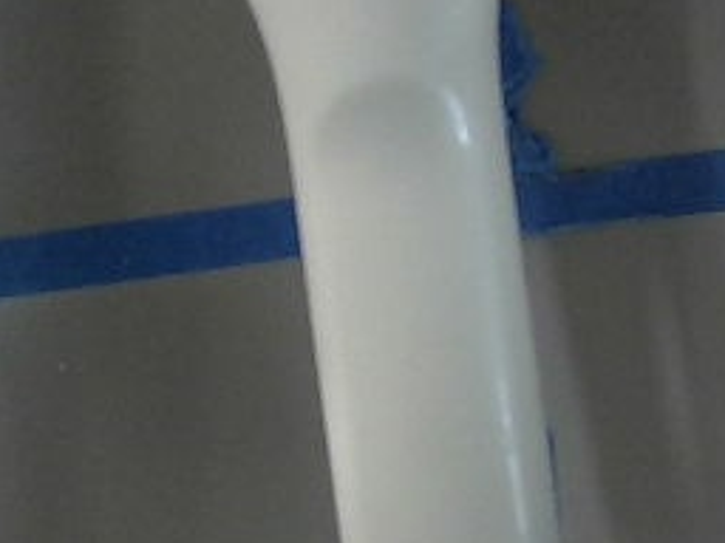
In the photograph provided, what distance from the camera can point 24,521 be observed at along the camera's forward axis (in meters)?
0.23

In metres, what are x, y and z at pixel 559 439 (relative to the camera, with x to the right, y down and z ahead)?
(0.032, 0.028, 0.218)

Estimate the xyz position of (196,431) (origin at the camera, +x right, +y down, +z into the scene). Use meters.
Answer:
(-0.027, 0.026, 0.222)

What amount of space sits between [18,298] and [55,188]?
0.02 metres

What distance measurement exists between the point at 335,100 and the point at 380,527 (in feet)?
0.15

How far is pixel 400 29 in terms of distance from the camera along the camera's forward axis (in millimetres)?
137

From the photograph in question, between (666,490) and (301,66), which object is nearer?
(301,66)

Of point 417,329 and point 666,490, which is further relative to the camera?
point 666,490

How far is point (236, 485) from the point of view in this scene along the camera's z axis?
22.6 cm

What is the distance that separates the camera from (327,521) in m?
0.23

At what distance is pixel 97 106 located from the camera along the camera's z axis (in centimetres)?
20.3

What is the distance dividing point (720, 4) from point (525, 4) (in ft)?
0.09

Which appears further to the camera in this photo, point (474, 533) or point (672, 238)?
point (672, 238)

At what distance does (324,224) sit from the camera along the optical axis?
144 millimetres

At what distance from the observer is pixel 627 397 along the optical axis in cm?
21.5

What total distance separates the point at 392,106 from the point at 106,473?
112mm

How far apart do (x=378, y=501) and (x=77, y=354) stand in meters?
0.09

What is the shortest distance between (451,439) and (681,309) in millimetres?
77

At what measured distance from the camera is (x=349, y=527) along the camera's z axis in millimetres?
151

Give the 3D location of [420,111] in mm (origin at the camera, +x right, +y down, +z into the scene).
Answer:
(6, -17, 139)

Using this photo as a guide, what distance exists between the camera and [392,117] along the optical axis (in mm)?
139
